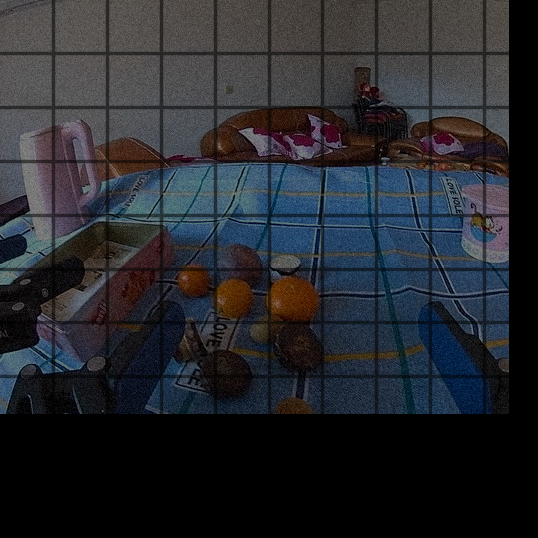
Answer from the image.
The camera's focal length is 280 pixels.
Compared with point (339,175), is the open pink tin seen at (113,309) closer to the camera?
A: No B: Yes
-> B
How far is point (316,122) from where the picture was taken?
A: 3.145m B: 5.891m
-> A
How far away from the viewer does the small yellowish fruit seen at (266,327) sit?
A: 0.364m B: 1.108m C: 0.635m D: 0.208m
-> D
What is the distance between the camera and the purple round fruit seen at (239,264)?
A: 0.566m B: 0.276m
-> B
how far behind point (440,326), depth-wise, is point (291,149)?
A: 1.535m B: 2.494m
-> B
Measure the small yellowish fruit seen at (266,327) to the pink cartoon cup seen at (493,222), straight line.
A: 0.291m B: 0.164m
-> A
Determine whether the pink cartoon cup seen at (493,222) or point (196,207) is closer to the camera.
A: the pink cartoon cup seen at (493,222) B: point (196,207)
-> A
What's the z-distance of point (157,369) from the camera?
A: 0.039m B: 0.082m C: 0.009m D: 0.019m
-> B
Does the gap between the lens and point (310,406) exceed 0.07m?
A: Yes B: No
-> A
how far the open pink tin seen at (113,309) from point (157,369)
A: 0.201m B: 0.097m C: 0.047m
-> A
